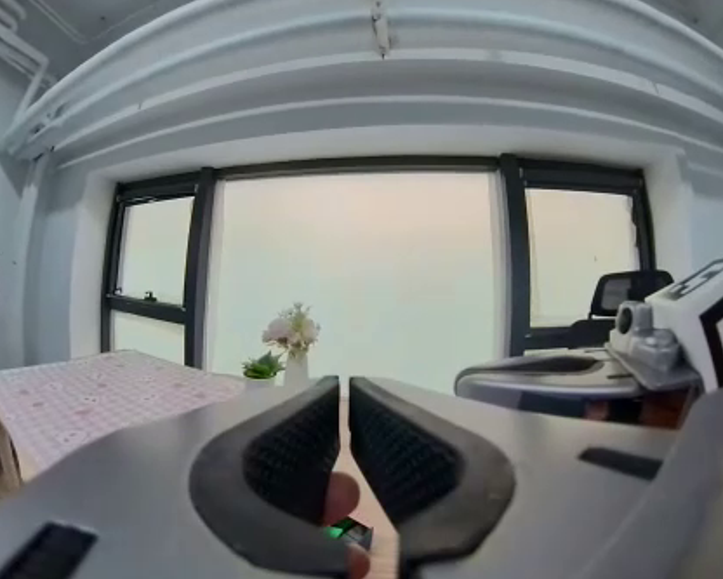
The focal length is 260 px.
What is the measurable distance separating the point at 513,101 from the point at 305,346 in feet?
4.180

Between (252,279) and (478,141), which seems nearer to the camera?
(478,141)

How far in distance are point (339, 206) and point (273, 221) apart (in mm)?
385

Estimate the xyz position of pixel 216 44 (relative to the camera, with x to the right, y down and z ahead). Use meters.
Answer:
(-0.561, -0.937, 0.662)

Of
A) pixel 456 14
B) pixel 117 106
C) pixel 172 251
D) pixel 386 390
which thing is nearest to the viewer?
pixel 386 390

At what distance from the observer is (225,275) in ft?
4.687

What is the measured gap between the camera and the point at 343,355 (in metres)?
1.336

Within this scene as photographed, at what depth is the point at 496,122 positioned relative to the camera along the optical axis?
35.10 inches

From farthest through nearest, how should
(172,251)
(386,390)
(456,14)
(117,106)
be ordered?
(172,251) > (117,106) > (456,14) > (386,390)

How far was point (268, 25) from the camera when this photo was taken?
1.999ft

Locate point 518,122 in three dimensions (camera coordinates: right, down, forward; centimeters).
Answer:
(67.8, -67.4, 88.2)

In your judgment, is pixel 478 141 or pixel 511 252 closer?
pixel 478 141

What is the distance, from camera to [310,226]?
4.392 ft

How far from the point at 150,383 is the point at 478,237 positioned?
155.0 centimetres

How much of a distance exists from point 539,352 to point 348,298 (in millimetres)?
968

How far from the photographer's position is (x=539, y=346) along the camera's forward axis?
114.4cm

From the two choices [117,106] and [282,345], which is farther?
[117,106]

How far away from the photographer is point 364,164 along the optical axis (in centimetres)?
124.1

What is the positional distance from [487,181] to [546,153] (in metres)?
0.341

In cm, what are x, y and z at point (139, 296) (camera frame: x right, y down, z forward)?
(-158.2, 10.3, 154.3)

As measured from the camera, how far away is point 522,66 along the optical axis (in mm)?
767

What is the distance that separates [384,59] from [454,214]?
784mm

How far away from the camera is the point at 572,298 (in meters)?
1.169
